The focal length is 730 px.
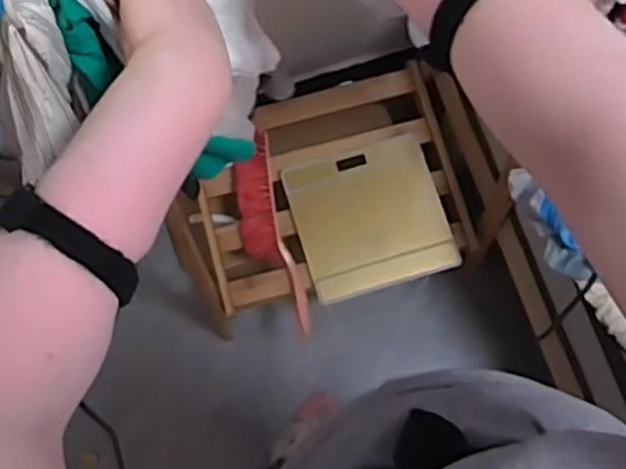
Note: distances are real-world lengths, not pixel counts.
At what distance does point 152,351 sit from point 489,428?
1106 millimetres

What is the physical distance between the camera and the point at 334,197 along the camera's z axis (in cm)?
145.7

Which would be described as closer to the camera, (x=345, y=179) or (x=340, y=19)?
(x=340, y=19)

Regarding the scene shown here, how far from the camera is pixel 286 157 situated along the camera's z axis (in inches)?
57.24

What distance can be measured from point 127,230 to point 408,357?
4.236 feet

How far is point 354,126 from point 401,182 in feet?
0.48

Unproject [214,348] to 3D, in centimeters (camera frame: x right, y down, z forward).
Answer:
(-21.3, 24.6, 155.5)

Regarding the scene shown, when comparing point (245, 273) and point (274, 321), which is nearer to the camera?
point (245, 273)

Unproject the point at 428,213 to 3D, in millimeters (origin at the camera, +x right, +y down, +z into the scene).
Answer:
(227, -42, 1441)

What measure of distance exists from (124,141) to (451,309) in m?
1.30

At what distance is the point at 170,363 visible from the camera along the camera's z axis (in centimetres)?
150.6

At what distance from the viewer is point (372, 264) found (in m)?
1.42

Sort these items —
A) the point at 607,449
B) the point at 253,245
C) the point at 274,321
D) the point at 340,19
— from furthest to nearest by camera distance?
the point at 274,321 > the point at 253,245 > the point at 340,19 > the point at 607,449

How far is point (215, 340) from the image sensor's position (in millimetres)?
1558

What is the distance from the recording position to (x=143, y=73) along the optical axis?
40.3 cm

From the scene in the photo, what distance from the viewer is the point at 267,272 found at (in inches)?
56.06

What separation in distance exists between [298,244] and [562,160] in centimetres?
109.2

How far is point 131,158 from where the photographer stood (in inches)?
14.91

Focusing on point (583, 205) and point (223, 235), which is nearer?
point (583, 205)

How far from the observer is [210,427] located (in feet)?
5.00

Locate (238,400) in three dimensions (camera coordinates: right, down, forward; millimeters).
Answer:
(-160, 356, 1552)

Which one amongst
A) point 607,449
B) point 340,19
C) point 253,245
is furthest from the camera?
point 253,245

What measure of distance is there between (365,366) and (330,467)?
1.11 meters
